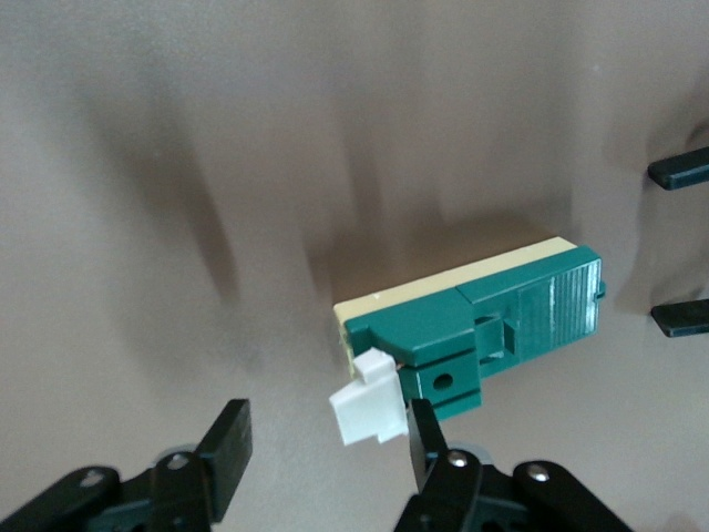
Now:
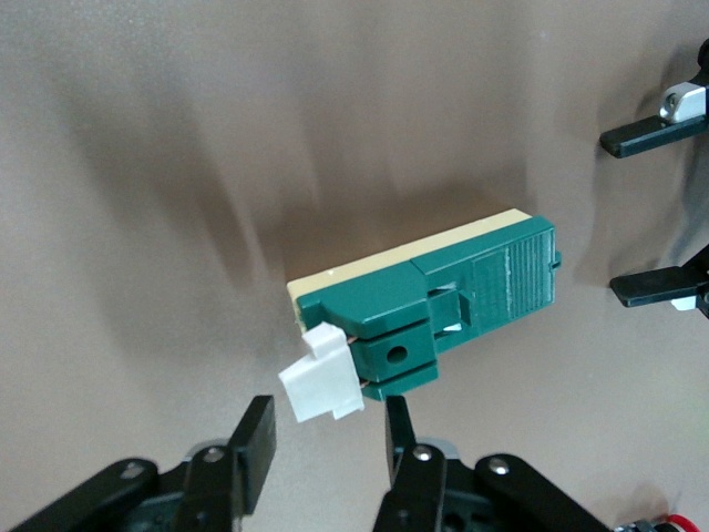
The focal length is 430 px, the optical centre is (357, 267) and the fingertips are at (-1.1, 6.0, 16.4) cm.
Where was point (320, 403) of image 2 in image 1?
[367, 427]
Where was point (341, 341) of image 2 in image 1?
[390, 368]
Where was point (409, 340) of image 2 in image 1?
[455, 368]
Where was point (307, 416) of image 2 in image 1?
[353, 439]
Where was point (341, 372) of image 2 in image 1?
[389, 398]
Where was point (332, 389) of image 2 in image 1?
[379, 414]
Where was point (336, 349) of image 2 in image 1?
[385, 376]
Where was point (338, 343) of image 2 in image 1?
[387, 369]
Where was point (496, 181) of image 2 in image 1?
[541, 208]
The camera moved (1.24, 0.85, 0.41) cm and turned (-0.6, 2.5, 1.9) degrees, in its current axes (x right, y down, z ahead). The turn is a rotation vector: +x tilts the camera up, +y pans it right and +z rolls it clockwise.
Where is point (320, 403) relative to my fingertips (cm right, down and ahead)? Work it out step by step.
Same point in image 1: (367, 427)
Lens distortion: small
Corrected for the turn = (367, 427) rotated by (0.6, -2.5, -1.9) degrees = (353, 422)
Shift in x = 353 − 320 = 33 px
Pixels from centre = 353 − 357 = -4 px
Depth = (focal length × move right − pixels from centre × move ahead) / shift = (430 × 1.24 − (-4) × 0.41) / 33 = (533.2 − (-1.64)) / 33 = 534.84 / 33 = 16.2 cm
Right of the camera = (x − centre x) × depth / focal length = (320 − 357) × 16.2 / 430 = -1.4 cm
Down from the camera = (y − centre y) × depth / focal length = (403 − 267) × 16.2 / 430 = 5.1 cm
From the fingertips = (right, down, depth) − fingertips = (-1.4, 5.1, 16.2) − (-1.1, 6.0, 16.4) = (-0.3, -0.9, -0.2) cm
Between the fingers? yes
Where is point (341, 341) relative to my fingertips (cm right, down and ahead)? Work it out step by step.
Same point in image 1: (390, 368)
Lens distortion: small
Corrected for the turn = (390, 368) rotated by (0.6, -2.5, -1.9) degrees = (374, 362)
Shift in x = 374 − 341 = 33 px
Pixels from centre = 374 − 357 = 17 px
Depth = (focal length × move right − pixels from centre × move ahead) / shift = (430 × 1.24 − 17 × 0.41) / 33 = (533.2 − 6.97) / 33 = 526.23 / 33 = 15.9 cm
Right of the camera = (x − centre x) × depth / focal length = (341 − 357) × 15.9 / 430 = -0.6 cm
Down from the camera = (y − centre y) × depth / focal length = (341 − 267) × 15.9 / 430 = 2.7 cm
From the fingertips = (right, down, depth) − fingertips = (-0.6, 2.7, 15.9) − (-1.1, 6.0, 16.4) = (0.5, -3.3, -0.5) cm
Between the fingers? no
